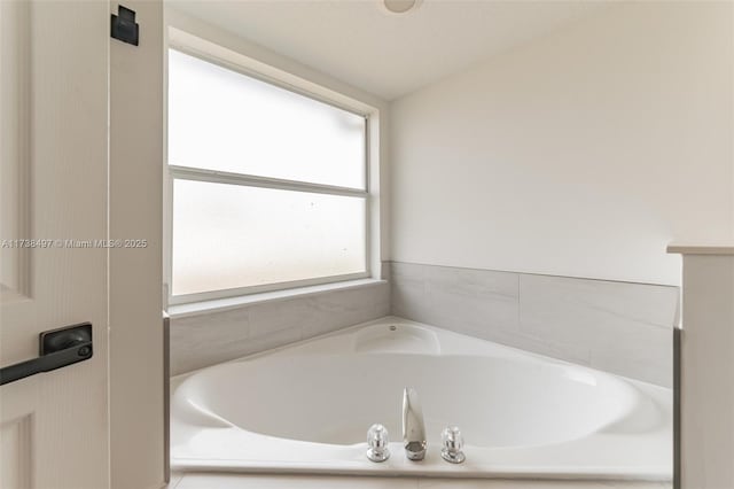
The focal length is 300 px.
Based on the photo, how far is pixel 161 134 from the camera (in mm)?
695

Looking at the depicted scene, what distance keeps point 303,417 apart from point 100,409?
3.66 feet

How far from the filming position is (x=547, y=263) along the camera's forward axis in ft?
4.86

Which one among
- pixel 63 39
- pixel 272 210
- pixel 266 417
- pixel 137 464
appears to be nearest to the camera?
pixel 63 39

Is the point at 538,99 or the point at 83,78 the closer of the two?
the point at 83,78

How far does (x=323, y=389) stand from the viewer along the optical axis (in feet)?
5.06

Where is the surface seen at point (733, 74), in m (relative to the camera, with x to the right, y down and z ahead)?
(1.32, -0.61, 1.06)

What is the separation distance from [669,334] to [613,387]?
12.3 inches

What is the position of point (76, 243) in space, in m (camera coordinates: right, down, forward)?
(-0.50, 0.00, 0.51)

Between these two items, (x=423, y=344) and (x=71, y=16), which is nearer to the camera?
(x=71, y=16)

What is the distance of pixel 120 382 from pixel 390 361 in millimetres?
1248

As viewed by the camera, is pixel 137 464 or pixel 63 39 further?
pixel 137 464

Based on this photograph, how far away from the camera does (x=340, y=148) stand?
6.89 ft

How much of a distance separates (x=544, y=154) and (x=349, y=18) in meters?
1.15

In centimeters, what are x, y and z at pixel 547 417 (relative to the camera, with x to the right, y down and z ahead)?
(81, 77, 132)

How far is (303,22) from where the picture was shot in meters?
1.41

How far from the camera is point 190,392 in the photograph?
45.4 inches

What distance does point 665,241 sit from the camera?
1.19m

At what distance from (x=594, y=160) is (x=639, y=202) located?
26 cm

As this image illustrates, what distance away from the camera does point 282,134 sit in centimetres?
179

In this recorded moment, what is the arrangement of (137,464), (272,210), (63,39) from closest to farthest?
(63,39) < (137,464) < (272,210)

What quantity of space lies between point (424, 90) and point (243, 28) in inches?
44.5

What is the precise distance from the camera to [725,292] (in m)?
0.65
